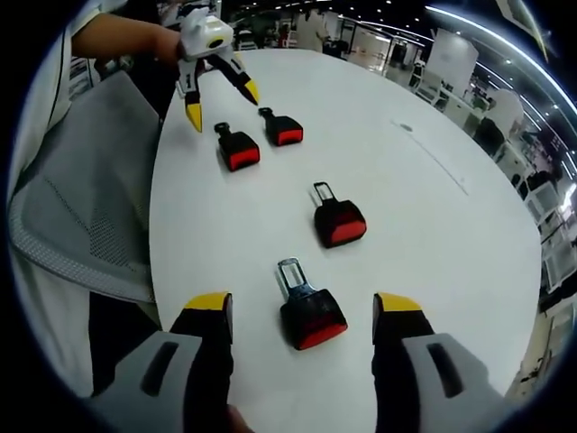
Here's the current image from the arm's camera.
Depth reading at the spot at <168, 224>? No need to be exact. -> The spot at <168, 224> has a depth from the camera of 209 mm.
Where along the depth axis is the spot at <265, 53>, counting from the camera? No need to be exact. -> Relative to the camera, the spot at <265, 53> sits at a depth of 959 mm.
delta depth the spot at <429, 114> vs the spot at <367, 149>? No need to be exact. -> Behind the spot at <367, 149>, at a greater camera distance, sits the spot at <429, 114>, by 315 mm.
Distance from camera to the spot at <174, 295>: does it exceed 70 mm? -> Yep.
